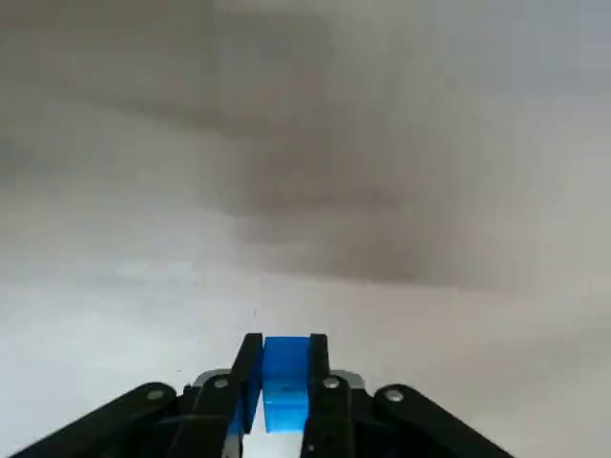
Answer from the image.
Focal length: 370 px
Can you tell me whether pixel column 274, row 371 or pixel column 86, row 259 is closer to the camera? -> pixel column 274, row 371
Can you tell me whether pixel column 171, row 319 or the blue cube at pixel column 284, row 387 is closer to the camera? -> blue cube at pixel column 284, row 387
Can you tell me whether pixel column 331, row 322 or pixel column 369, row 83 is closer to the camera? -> pixel column 369, row 83
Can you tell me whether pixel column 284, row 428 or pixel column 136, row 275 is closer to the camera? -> pixel column 284, row 428
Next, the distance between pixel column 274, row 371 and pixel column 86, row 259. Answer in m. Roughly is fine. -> 0.16
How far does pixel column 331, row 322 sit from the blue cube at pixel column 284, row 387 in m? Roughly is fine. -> 0.13
